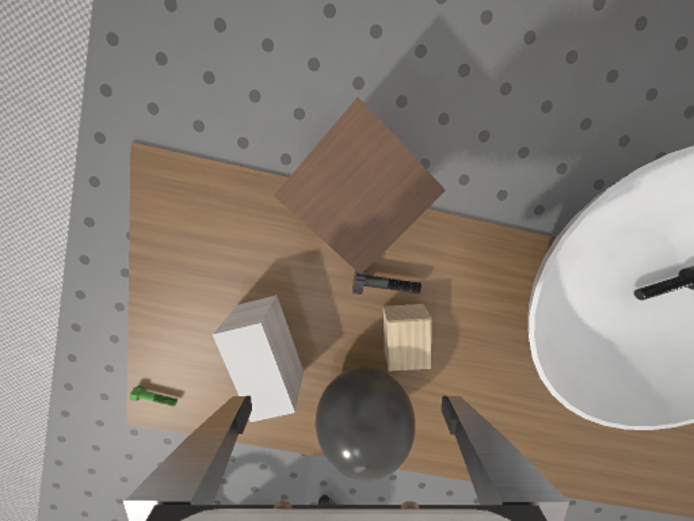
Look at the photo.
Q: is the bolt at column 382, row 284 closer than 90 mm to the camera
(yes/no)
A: no
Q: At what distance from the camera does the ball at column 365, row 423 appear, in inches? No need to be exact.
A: 7 in
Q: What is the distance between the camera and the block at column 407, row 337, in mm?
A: 193 mm
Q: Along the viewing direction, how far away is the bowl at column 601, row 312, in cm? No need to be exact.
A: 21 cm
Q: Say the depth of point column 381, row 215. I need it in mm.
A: 138 mm
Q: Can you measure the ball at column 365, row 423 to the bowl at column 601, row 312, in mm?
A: 184 mm
